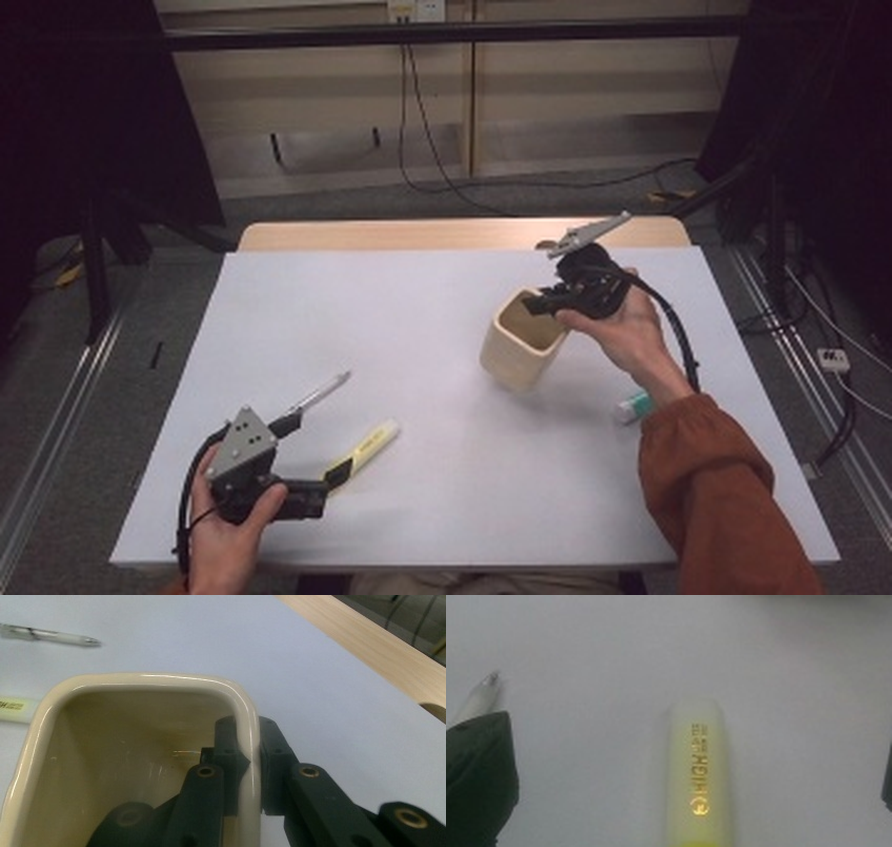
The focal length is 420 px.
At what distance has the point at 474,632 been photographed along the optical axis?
0.251 m

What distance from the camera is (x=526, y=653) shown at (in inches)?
9.47

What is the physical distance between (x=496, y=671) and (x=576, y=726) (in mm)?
63

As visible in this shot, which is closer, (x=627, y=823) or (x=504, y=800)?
(x=504, y=800)

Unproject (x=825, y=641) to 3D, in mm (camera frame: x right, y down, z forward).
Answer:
(102, -52, 272)

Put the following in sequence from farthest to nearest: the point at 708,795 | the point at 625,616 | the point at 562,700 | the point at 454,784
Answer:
the point at 625,616 > the point at 562,700 > the point at 708,795 > the point at 454,784

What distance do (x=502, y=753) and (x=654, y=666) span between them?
0.542 feet

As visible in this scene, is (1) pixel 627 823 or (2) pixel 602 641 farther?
(2) pixel 602 641

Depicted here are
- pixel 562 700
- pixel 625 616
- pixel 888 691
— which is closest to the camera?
pixel 562 700

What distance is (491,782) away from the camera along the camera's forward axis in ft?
0.254

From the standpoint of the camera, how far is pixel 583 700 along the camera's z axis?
218 millimetres

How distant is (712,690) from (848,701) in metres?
0.076

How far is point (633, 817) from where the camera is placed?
0.174m

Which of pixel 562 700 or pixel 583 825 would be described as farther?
pixel 562 700

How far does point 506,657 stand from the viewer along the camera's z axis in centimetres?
23.8

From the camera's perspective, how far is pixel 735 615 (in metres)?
0.288

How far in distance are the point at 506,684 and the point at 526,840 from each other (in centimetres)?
9.4

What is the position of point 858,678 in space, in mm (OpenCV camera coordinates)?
(112, -25, 248)

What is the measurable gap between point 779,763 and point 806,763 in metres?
0.013

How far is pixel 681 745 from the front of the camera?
0.601 ft

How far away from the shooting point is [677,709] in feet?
0.661

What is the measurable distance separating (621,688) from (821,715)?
10.8 centimetres

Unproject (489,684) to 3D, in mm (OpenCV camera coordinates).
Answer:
(-93, -19, 212)
